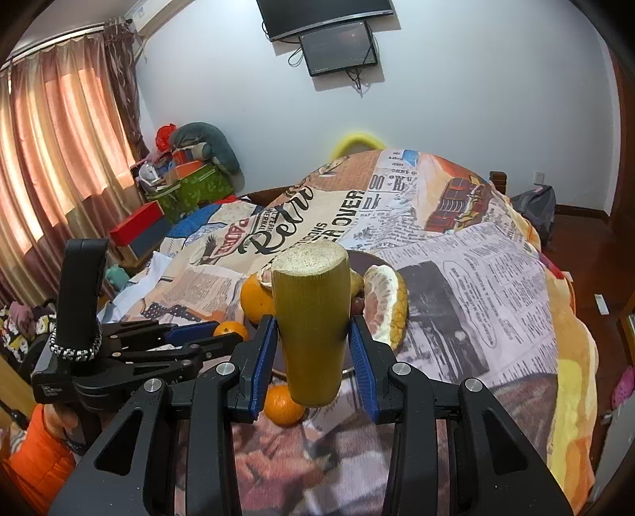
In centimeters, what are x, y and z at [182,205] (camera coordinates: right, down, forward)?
(-87.5, -39.5, 149.2)

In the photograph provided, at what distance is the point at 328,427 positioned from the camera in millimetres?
175

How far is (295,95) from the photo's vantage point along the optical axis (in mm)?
1258

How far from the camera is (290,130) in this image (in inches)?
55.94

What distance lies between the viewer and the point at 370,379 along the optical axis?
75 mm

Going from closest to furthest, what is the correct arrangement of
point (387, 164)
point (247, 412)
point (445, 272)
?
point (247, 412)
point (445, 272)
point (387, 164)

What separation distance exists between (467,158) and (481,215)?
1.16m

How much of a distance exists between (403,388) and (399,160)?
652 mm

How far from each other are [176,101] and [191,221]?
1.28 m

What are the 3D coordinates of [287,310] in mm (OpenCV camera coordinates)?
(-10, 21, 108)

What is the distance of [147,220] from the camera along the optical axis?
0.99 meters

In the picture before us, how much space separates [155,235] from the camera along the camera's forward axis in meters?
1.03

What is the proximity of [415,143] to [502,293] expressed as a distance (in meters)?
1.32

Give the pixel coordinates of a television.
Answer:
(329,35)

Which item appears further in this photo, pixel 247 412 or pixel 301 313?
pixel 301 313

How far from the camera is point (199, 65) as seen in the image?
3.956ft

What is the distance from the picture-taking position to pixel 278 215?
54.7cm

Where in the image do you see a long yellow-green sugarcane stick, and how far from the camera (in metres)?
[312, 322], 0.107 metres
